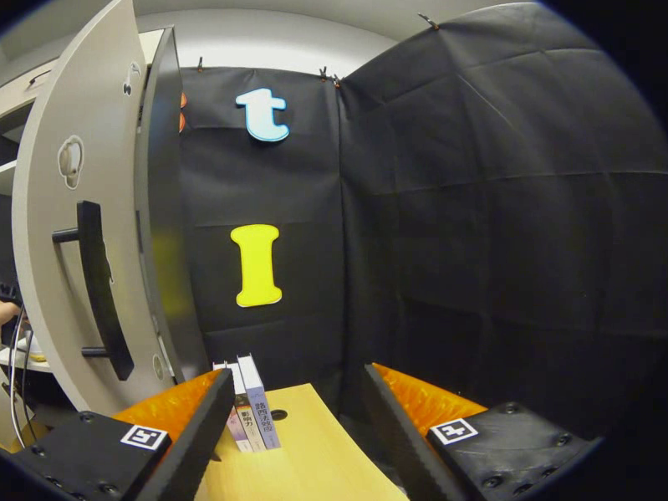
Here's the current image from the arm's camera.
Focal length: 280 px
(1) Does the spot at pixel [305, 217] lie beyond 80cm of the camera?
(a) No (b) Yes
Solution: b
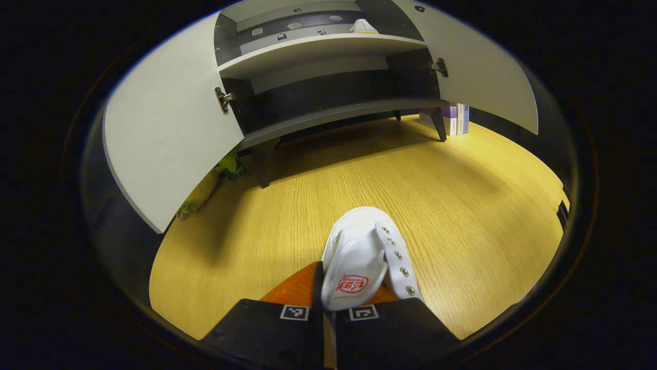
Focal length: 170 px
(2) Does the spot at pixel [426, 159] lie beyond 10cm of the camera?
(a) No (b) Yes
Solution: b
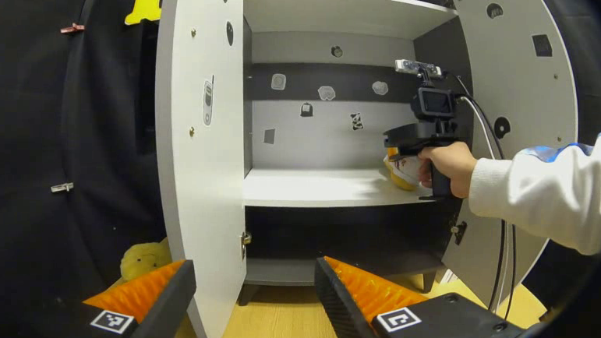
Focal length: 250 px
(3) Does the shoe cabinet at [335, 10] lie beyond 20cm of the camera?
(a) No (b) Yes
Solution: b
